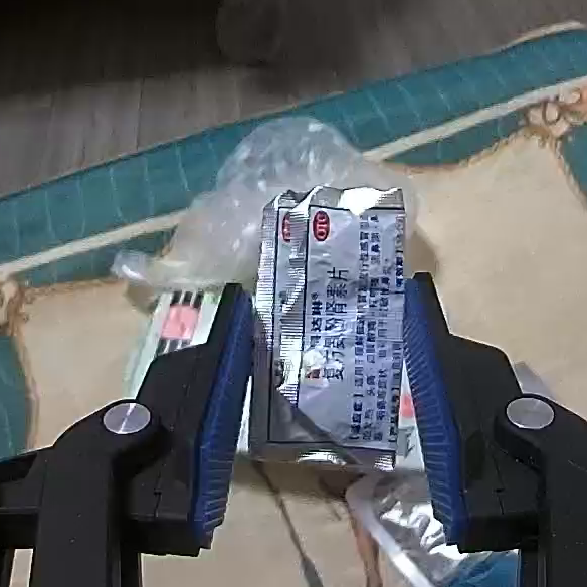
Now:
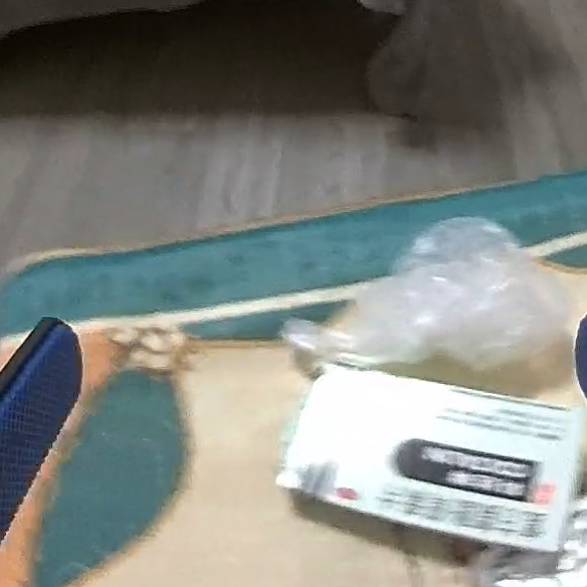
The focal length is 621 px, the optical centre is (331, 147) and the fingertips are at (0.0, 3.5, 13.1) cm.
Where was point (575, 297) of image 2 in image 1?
[422, 197]
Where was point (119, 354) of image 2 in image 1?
out of view
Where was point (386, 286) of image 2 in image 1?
[210, 201]
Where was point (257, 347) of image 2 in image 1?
[91, 287]
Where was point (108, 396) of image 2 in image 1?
out of view
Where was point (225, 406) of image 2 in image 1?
[66, 353]
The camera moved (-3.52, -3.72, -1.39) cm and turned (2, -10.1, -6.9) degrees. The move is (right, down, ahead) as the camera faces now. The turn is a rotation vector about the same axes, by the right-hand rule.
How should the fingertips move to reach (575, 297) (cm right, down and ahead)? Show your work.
In image 1: (422, 197)
Lens distortion: too large to triangulate
Depth by eye ≈ 31.6 cm
Right of the camera ≈ 13.4 cm
Down from the camera ≈ 8.2 cm
Offset = (right, down, depth) - fingertips = (13.4, 8.2, 31.6) - (0.0, 3.5, 13.1) = (13.4, 4.7, 18.5) cm
Would the fingertips close on that exact spot? no
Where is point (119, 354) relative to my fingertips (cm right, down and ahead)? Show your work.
In image 1: out of view, so can't triangulate
Depth by eye ≈ 30.6 cm
Right of the camera ≈ -11.4 cm
Down from the camera ≈ 11.1 cm
Offset = (right, down, depth) - fingertips = (-11.4, 11.1, 30.6) - (0.0, 3.5, 13.1) = (-11.4, 7.6, 17.5) cm
Would the fingertips close on that exact spot? no
